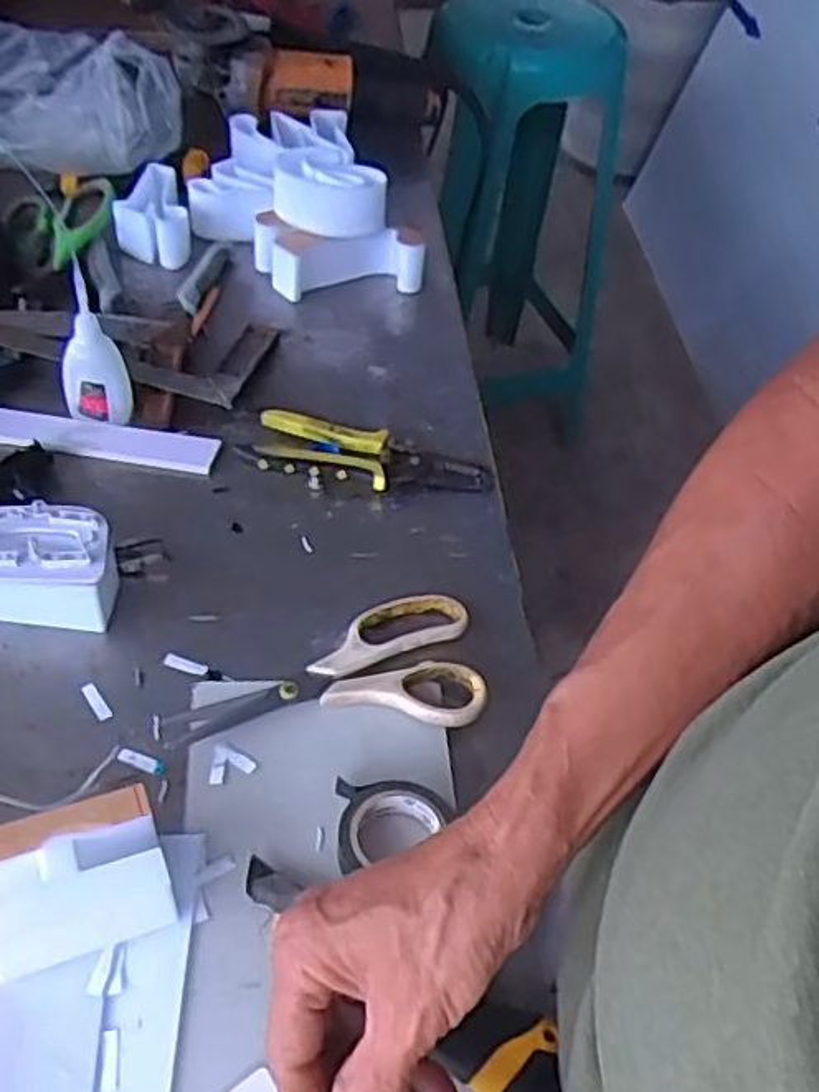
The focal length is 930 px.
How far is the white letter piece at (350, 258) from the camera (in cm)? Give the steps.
Edge pixels: (254, 254), (424, 274)
True size ~ 14.2 cm
Apparent size = sqrt((424 - 254)**2 + (274 - 254)**2) = 171 px
Distance = focal length * true size / apparent size = 930 * 14.2 / 171 = 77.2 cm
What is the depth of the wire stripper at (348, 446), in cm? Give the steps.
Edge pixels: (245, 441), (485, 489)
True size ~ 16.9 cm
Apparent size = sqrt((485 - 245)**2 + (489 - 441)**2) = 245 px
Distance = focal length * true size / apparent size = 930 * 16.9 / 245 = 64.2 cm
